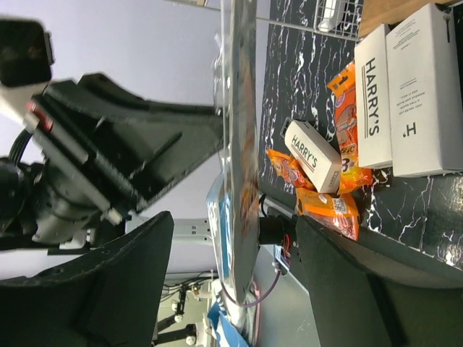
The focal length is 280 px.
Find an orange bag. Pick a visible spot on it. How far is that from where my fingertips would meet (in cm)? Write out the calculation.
Where the fingertips would meet: at (231, 213), depth ≈ 14.9 cm
Orange bag: at (354, 176), depth ≈ 38.7 cm
Ahead = object depth − fingertip depth = 38.7 − 14.9 = 23.8 cm
Right of the fingertips ≈ 16.7 cm
Down from the fingertips ≈ -1.9 cm
Distance = √(ahead² + right² + down²) = √(23.8² + 16.7² + (-1.9)²) = 29.1 cm
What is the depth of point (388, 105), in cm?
31.6
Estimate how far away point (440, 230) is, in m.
0.287
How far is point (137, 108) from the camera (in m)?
0.197
